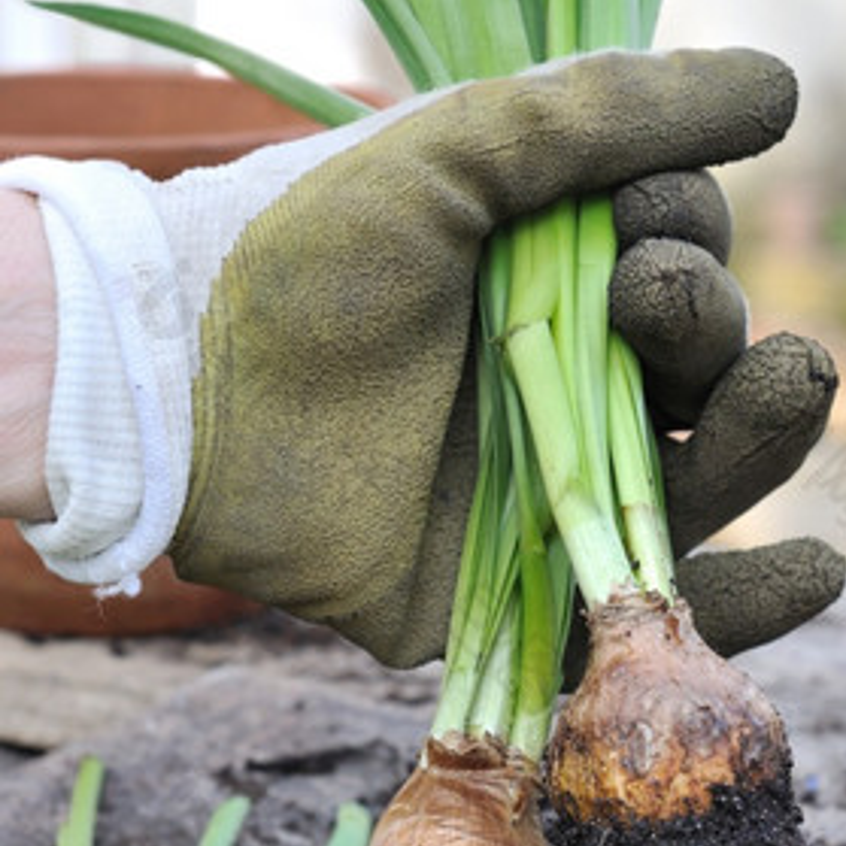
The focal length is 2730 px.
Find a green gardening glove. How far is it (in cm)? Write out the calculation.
Pixel: (401, 325)
Endpoints: (189, 483), (789, 119)
Size in pixels = sqrt((789 - 189)^2 + (483 - 119)^2) = 702 px
Actual size ≈ 15.9 cm
Depth = focal length * actual size / size in pixels = 2730 * 15.9 / 702 = 61.8 cm
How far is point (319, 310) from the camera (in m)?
0.61
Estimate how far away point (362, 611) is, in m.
0.65
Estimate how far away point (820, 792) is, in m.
0.75
